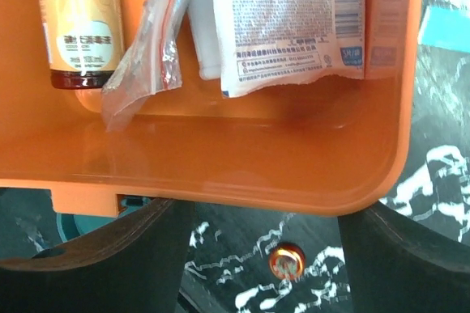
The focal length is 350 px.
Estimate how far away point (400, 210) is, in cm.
23.7
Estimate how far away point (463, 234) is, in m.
0.233
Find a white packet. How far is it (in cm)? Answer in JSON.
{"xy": [289, 16], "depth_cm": 16.6}
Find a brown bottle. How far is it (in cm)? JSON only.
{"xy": [81, 20], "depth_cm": 19.3}
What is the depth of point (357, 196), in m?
0.104
